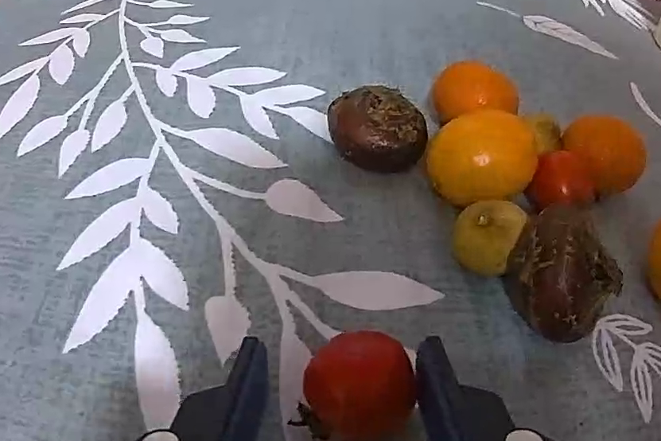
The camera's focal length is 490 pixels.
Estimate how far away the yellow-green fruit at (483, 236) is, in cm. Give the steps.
Physical size ≈ 2.6 cm
Opposite edges: (469, 270), (500, 200)
Size in pixels = √((500 - 469)² + (270 - 200)²) = 77 px
Distance from the camera = focal length × physical size / size in pixels = 490 × 2.6 / 77 = 16.5 cm
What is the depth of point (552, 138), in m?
0.19
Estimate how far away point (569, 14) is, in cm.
35.6
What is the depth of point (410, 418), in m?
0.13
